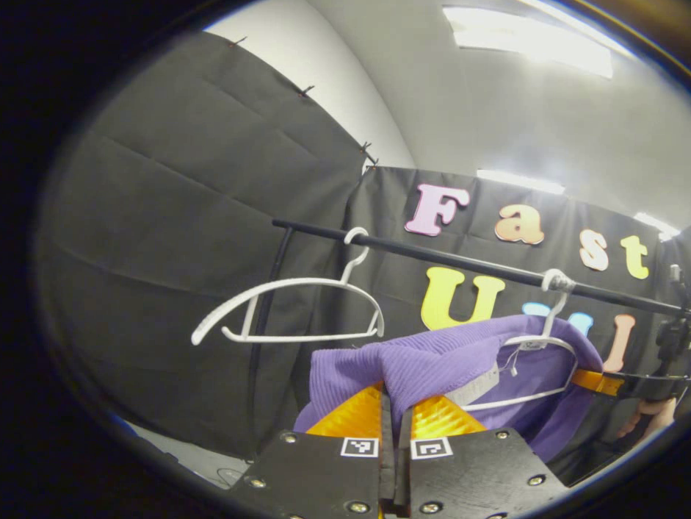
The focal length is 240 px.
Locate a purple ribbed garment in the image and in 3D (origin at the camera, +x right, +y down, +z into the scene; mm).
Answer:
(432,363), at (43, 61, 103)

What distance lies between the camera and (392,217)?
42.54 inches

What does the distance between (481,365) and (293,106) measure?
1.219 metres

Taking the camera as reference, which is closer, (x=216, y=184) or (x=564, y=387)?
(x=564, y=387)

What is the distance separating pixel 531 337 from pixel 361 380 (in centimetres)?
15.7

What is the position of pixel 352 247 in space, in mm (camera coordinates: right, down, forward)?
(29, -62, 1060)

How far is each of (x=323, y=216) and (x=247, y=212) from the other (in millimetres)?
390

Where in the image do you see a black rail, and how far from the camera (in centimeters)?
(479, 265), 25.3 centimeters

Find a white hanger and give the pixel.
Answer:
(548,326)

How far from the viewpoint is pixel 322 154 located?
106.1 cm

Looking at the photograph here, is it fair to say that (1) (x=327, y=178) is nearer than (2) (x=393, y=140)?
Yes

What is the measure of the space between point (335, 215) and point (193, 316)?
33.02 inches

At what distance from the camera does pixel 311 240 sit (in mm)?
1054

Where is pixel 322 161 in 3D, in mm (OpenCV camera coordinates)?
(-131, -545, 1068)

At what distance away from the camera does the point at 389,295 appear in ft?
3.054

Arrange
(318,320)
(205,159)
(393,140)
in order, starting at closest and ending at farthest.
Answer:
1. (205,159)
2. (318,320)
3. (393,140)

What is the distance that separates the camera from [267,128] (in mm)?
813

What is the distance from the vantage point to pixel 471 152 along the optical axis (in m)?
1.921

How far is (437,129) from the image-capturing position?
71.96 inches

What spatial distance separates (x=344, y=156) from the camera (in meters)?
1.166
